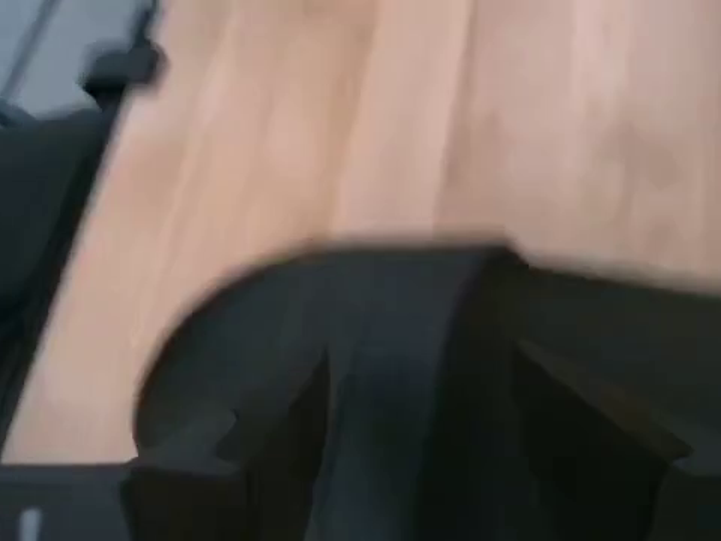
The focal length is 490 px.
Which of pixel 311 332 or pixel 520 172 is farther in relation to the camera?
pixel 520 172

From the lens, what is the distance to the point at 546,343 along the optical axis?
13.4cm

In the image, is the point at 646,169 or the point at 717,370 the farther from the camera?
the point at 646,169

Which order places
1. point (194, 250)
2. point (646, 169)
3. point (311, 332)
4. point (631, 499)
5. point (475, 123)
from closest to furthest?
point (631, 499)
point (311, 332)
point (646, 169)
point (475, 123)
point (194, 250)

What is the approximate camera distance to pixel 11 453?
23.4cm

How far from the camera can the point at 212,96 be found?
0.261 meters

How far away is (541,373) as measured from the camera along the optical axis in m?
0.088

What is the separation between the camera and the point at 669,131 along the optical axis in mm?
168

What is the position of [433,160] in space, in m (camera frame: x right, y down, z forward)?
(0.030, -0.046, 0.200)

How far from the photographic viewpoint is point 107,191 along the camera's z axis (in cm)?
26.8

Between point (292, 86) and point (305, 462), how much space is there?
20.3 cm

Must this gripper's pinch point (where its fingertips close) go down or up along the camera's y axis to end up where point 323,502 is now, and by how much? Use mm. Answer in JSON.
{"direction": "down", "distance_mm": 35}

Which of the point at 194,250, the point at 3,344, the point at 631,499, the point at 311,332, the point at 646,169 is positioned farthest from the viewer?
the point at 3,344

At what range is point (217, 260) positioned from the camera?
0.738 ft

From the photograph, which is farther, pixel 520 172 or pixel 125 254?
pixel 125 254

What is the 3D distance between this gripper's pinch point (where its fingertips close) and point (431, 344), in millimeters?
9

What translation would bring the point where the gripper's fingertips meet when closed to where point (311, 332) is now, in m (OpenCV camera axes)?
(-0.029, -0.002, 0.028)

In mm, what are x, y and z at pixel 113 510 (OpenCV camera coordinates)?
(-18, 17, 35)

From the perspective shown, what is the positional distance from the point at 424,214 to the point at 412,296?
0.076 m

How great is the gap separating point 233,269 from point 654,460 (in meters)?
0.187

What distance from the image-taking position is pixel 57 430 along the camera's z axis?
22.8cm

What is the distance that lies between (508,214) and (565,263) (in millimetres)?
28

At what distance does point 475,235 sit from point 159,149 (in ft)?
0.585

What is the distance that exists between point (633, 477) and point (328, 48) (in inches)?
9.10

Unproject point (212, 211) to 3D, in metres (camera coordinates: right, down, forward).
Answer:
(-0.071, -0.028, 0.236)

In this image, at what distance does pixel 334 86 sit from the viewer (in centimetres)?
23.2

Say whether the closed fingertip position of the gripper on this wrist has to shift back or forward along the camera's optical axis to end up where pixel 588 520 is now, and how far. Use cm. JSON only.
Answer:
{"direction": "back", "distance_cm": 3.4}
